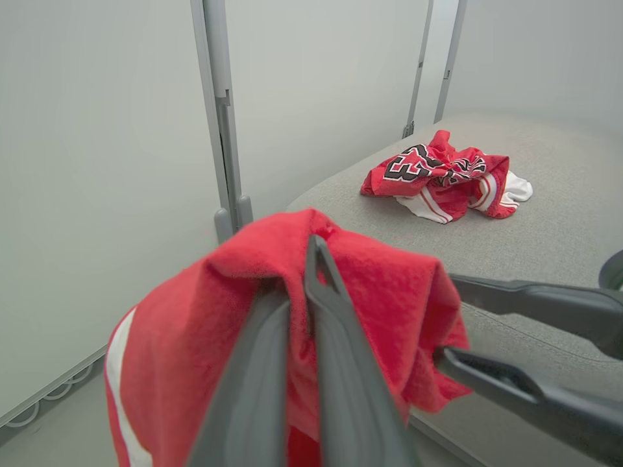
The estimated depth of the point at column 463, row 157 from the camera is 49 centimeters.
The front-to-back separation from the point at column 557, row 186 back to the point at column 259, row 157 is 24 centimeters.
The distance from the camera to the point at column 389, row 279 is 9 centimeters.
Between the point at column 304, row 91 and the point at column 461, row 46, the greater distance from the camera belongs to the point at column 461, row 46.
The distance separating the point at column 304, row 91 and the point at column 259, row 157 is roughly 23 centimeters.
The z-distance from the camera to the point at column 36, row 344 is 52 centimeters.
